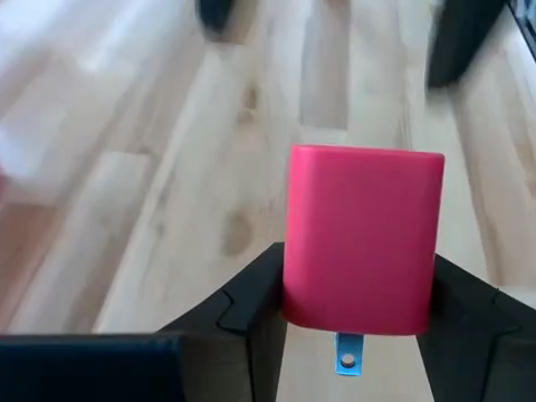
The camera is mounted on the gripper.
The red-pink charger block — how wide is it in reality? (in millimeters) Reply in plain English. To fit around the red-pink charger block, the fingers should spread 31mm.
